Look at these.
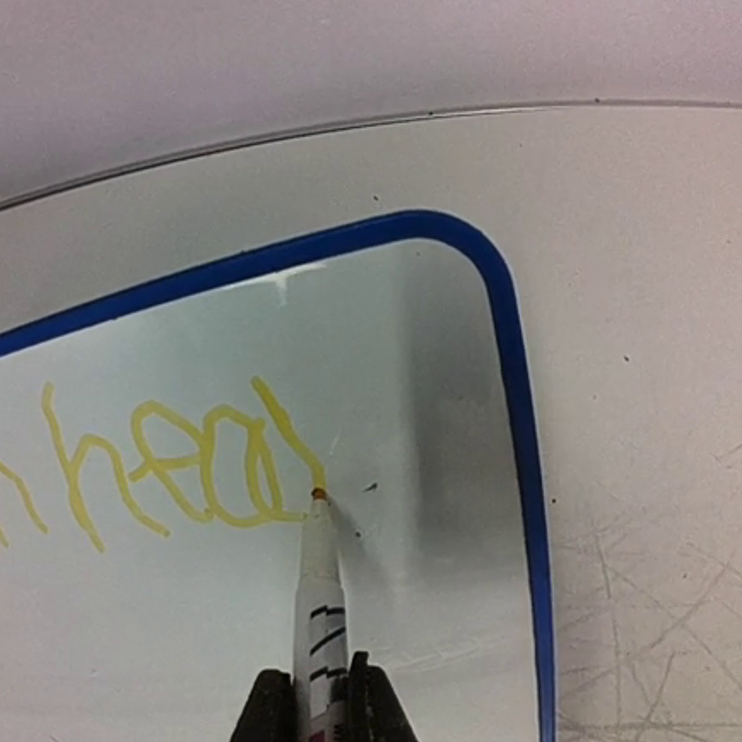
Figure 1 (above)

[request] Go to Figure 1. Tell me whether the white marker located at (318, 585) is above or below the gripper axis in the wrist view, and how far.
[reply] Up 0.5 centimeters.
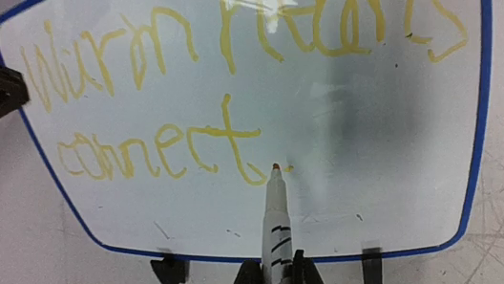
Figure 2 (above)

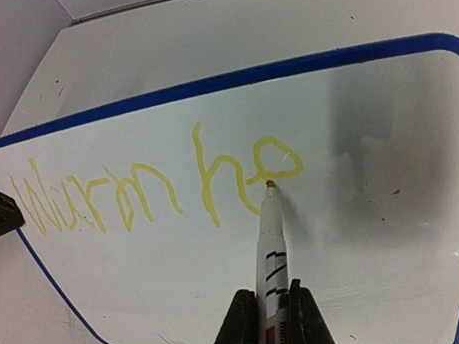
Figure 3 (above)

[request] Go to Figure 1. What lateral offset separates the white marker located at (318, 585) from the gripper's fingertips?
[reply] Left 0.2 centimeters.
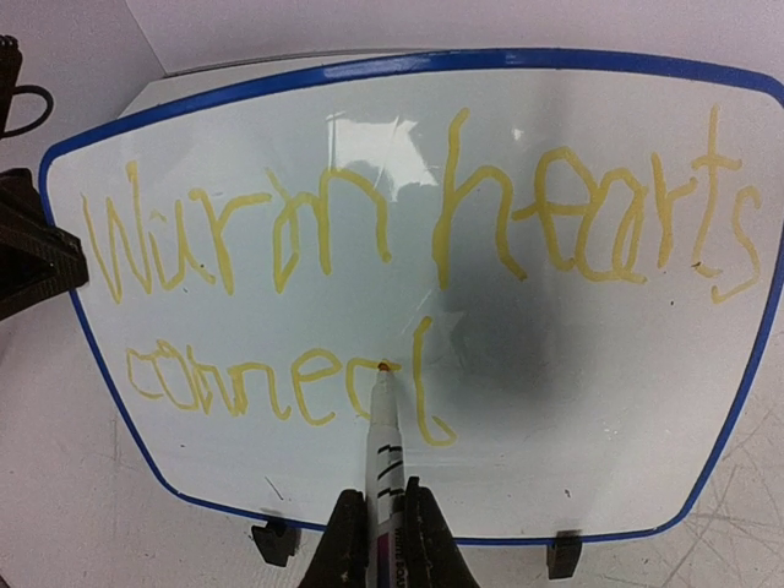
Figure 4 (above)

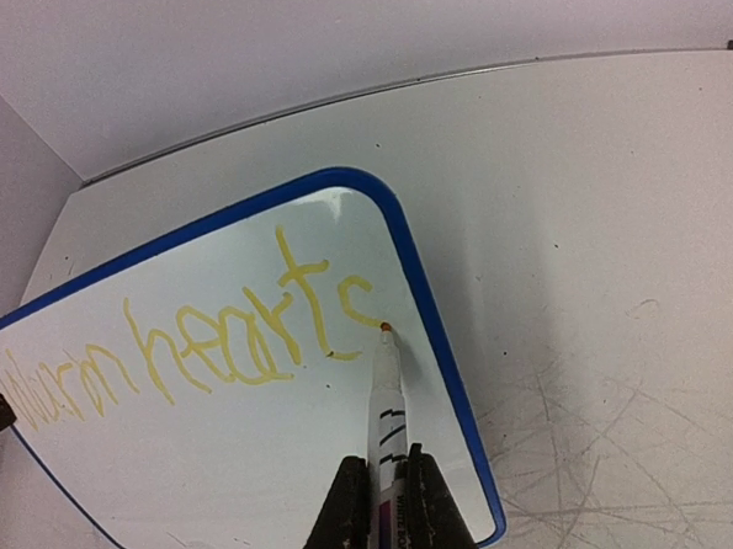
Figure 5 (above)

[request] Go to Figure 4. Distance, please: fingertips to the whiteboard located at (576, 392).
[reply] 8.1 centimeters.
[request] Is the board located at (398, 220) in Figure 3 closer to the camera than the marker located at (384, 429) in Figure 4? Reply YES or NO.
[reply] NO.
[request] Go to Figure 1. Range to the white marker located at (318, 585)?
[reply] 11.1 centimeters.
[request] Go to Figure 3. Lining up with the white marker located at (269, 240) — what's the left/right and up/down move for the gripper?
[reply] Left 0.3 centimeters, then up 0.4 centimeters.
